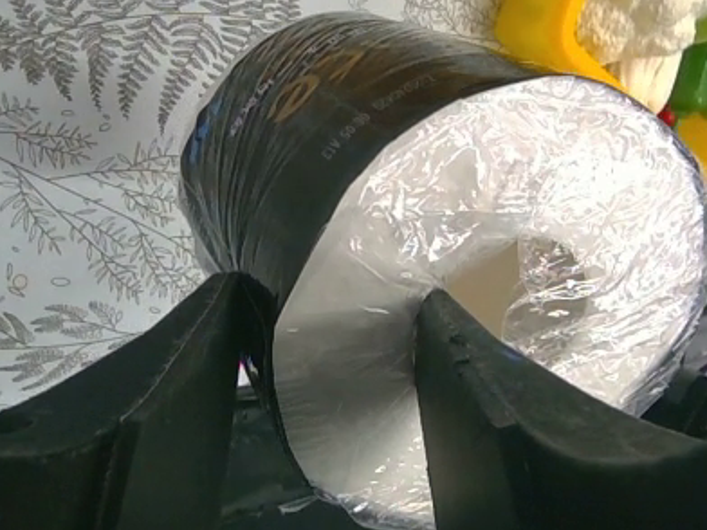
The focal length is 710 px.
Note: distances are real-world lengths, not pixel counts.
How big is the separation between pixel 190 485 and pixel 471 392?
0.038m

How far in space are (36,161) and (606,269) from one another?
22.8cm

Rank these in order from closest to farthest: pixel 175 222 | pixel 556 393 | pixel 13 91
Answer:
pixel 556 393 < pixel 13 91 < pixel 175 222

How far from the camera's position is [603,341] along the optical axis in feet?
0.497

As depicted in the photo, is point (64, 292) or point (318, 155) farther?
point (64, 292)

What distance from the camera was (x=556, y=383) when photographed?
0.089 meters

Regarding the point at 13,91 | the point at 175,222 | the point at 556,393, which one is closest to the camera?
the point at 556,393

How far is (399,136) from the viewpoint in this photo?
11.6cm

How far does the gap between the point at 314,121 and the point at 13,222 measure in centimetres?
19.3

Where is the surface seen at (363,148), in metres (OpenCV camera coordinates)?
(0.002, -0.020, 0.119)

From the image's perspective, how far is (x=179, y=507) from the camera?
8.6 cm

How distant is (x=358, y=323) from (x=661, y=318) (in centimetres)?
7.1

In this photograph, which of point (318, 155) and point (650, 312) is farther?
point (650, 312)

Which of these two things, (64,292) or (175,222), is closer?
(64,292)

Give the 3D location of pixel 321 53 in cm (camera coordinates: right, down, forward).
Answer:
(-0.7, -4.9, 15.9)

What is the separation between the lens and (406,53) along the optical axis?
14.2 cm

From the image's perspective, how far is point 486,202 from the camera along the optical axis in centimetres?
12.9

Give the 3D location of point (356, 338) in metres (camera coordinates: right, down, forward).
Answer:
(0.000, 0.013, 0.128)

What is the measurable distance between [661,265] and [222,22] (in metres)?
0.234

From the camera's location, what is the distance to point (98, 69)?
285 millimetres

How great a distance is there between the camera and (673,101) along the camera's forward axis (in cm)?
49.9

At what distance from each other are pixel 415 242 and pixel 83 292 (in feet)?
0.727

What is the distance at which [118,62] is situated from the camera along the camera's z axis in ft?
0.948
